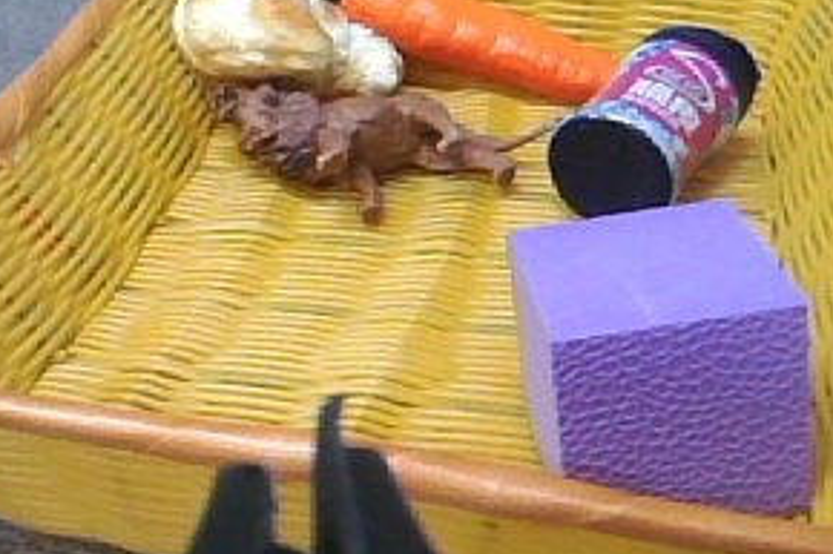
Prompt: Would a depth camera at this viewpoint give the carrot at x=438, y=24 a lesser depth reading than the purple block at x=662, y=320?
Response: no

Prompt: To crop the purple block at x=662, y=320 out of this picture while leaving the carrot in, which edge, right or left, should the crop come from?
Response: right

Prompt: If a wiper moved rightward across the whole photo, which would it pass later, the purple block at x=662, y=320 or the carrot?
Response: the purple block

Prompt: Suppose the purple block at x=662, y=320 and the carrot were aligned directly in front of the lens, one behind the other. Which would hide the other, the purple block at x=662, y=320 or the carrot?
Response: the purple block

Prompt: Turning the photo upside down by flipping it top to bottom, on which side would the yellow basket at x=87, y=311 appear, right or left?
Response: left

